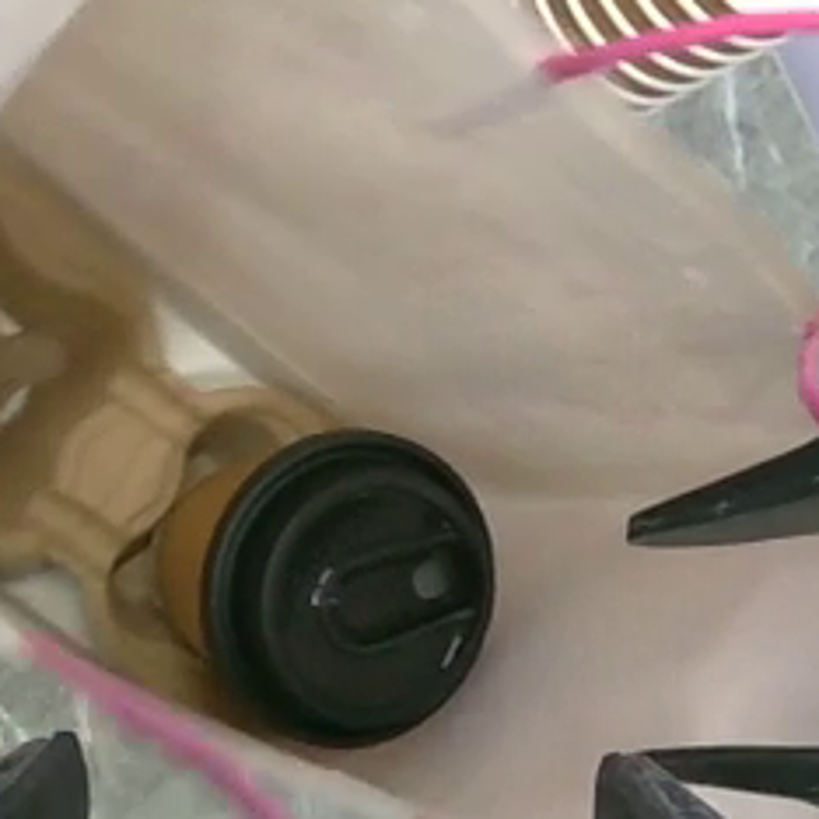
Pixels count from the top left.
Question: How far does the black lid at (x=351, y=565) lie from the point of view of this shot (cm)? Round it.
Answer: Roughly 37 cm.

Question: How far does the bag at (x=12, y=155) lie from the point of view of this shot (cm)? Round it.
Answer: Roughly 41 cm.

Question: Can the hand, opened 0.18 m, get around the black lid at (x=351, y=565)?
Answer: Yes.

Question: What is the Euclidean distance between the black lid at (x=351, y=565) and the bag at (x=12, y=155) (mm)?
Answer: Around 164 mm, point to point.

